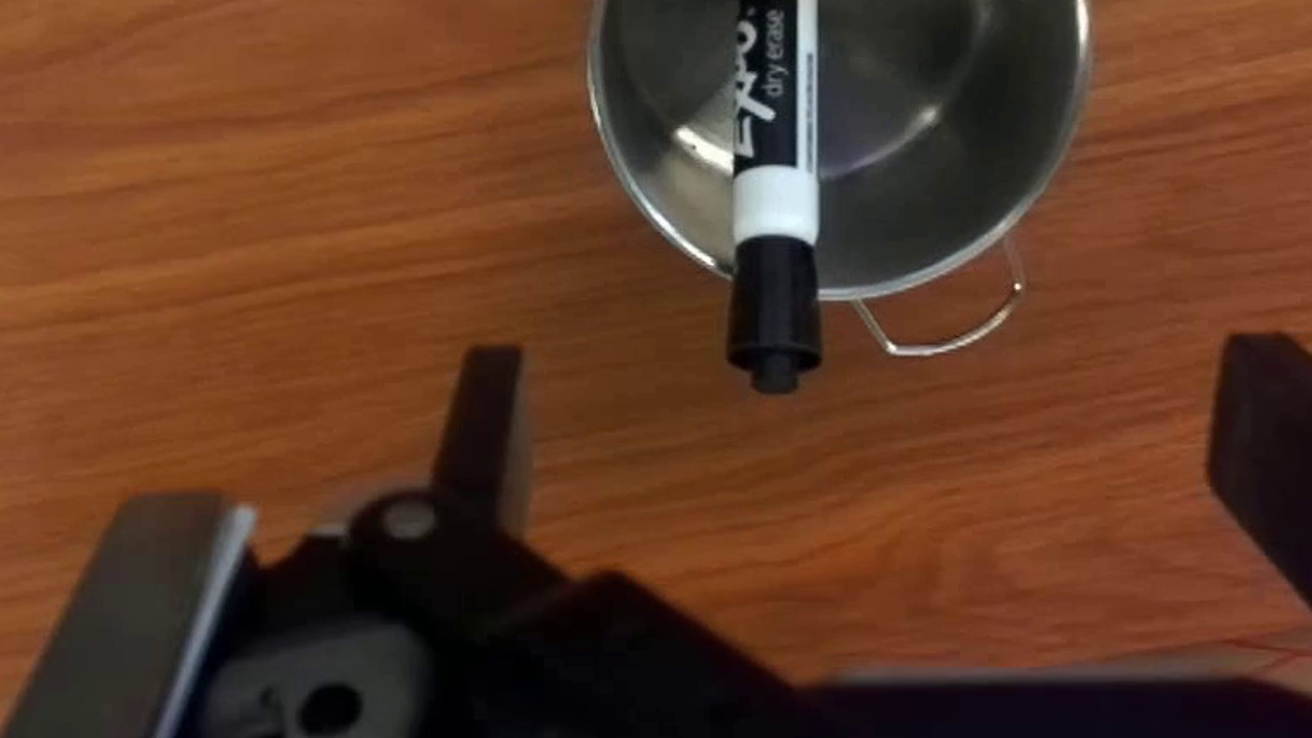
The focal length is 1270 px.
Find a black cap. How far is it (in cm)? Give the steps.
Pixel: (773, 343)
Edge pixels: (774, 236), (774, 392)
Size in pixels = 392 - 236 = 156 px
Physical size ~ 2.9 cm
Distance = focal length * physical size / size in pixels = 1270 * 2.9 / 156 = 23.6 cm
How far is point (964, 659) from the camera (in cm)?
37.5
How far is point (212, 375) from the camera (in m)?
0.34
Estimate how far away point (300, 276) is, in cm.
33.0
